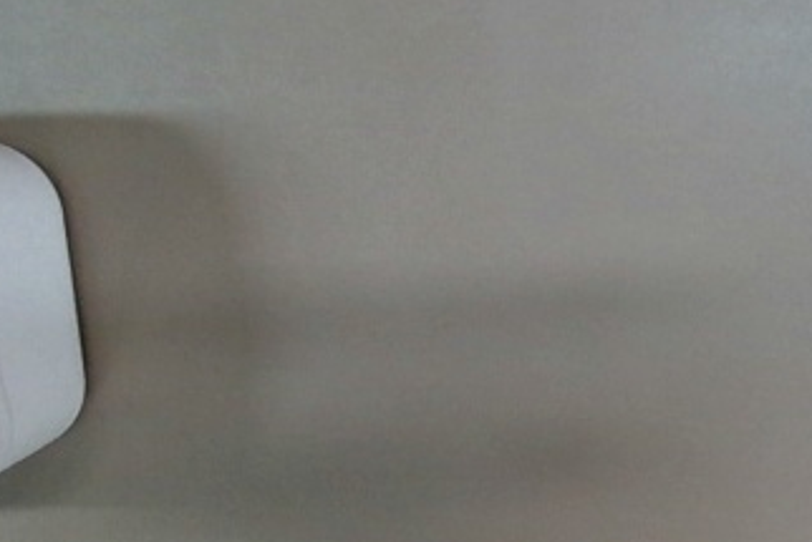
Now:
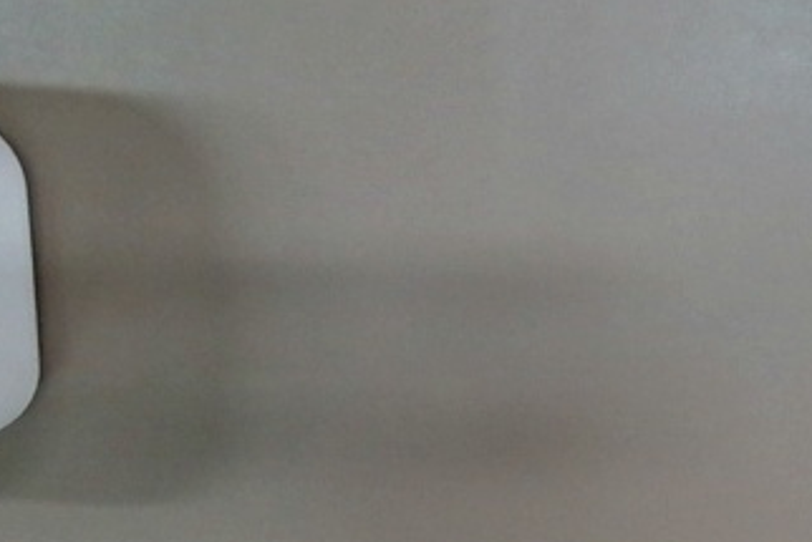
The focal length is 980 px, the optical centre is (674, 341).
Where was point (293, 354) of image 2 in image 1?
[319, 355]
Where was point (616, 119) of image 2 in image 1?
[611, 106]
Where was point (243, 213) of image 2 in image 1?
[263, 222]
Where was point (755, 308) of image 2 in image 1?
[760, 283]
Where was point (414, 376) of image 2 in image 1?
[435, 370]
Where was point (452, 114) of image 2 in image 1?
[453, 113]
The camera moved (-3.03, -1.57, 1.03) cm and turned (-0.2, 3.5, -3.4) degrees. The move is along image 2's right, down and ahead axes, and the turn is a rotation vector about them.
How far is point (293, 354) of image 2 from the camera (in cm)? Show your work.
Match in image 1: (319, 355)
Lens distortion: small
Without the rotation = (319, 355) rotated by (0.2, -3.5, 3.4) degrees = (250, 328)
Parallax in x = 250 - 293 = -43 px
Pixels from centre = 250 - 674 = -424 px
Depth = (focal length · move right - pixels from centre · move ahead) / parallax = (980 · (-3.03) - (-424) · 1.03) / (-43) = (-2969.4 - (-436.72)) / (-43) = -2532.68 / (-43) = 58.9 cm
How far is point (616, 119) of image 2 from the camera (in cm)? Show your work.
Match in image 1: (611, 106)
Lens distortion: small
Without the rotation = (611, 106) rotated by (0.2, -3.5, 3.4) degrees = (565, 96)
Parallax in x = 565 - 616 = -51 px
Pixels from centre = 565 - 674 = -109 px
Depth = (focal length · move right - pixels from centre · move ahead) / parallax = (980 · (-3.03) - (-109) · 1.03) / (-51) = (-2969.4 - (-112.27)) / (-51) = -2857.13 / (-51) = 56.0 cm
